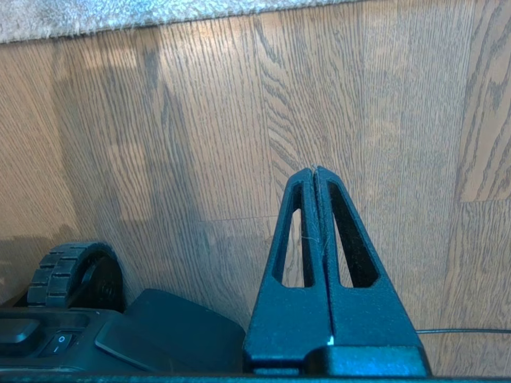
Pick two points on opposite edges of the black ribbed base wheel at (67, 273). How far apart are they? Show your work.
Physical size ≈ 12.3 cm
Endpoints: (35, 272), (122, 277)
Size in the image = √((122 − 35)² + (277 − 272)²) = 87 px
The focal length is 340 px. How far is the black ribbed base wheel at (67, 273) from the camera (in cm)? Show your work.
Distance from the camera = focal length × physical size ÷ size in the image = 340 × 12.3 ÷ 87 = 48.1 cm
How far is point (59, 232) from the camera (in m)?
0.54
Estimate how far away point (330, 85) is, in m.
0.42
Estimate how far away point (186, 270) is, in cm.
55.4
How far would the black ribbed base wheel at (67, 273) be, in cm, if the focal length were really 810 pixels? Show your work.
Distance from the camera = focal length × physical size ÷ size in the image = 810 × 12.3 ÷ 87 = 114.5 cm
